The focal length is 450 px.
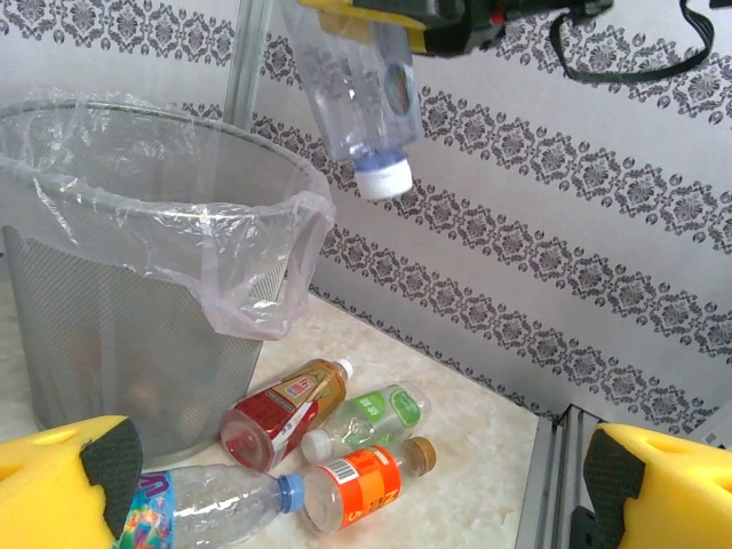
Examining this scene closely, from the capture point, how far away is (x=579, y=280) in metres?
0.656

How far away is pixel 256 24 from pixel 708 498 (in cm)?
85.5

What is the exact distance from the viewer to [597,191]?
24.08 inches

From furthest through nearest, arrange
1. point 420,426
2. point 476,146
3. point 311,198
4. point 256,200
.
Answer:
point 476,146
point 420,426
point 256,200
point 311,198

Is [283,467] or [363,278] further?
[363,278]

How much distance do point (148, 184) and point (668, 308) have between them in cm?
68.9

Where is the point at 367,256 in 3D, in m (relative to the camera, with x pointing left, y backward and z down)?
(-0.017, -0.807, -0.038)

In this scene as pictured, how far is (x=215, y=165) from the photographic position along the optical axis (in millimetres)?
506

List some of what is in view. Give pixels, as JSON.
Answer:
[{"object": "grey mesh bin", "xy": [114, 333]}]

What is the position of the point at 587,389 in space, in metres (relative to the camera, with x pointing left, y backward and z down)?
(-0.358, -0.698, 0.174)

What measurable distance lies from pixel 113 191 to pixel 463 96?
0.483 meters

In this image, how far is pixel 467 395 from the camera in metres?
0.665

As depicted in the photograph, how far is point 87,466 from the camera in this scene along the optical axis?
0.077 m

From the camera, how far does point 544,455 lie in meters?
0.604

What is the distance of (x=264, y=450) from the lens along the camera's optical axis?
43.0cm

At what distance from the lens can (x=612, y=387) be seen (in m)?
0.679

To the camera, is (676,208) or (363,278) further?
(363,278)

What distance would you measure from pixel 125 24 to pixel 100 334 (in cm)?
46.7
